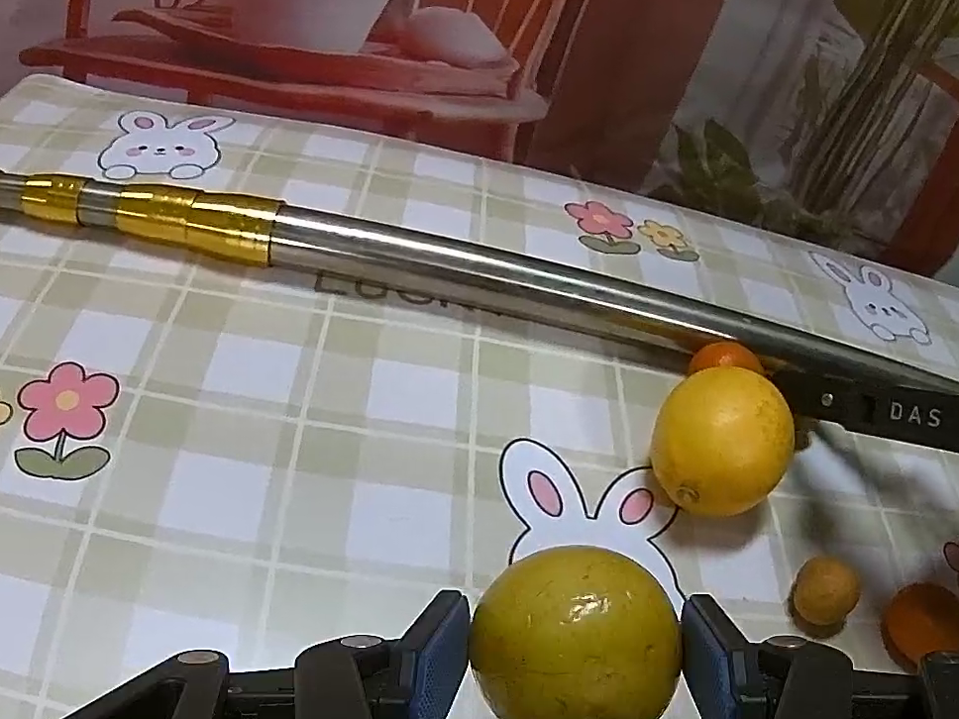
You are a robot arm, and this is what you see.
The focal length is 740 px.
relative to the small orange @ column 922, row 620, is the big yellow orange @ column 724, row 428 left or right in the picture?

left

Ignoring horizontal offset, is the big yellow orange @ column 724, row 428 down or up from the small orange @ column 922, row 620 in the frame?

up

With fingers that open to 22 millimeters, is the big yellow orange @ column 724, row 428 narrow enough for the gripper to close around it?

No

